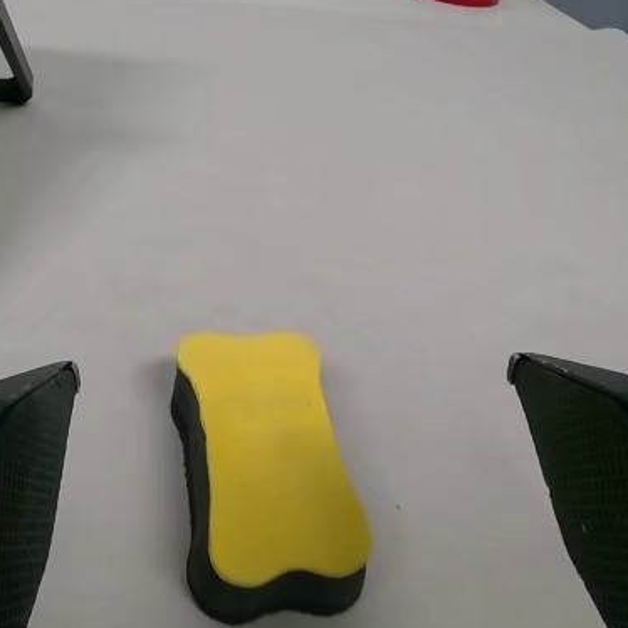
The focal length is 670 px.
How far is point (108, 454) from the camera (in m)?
0.166
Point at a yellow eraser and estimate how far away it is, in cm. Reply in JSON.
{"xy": [279, 526], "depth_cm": 13.6}
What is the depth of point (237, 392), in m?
0.161
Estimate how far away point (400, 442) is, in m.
0.175
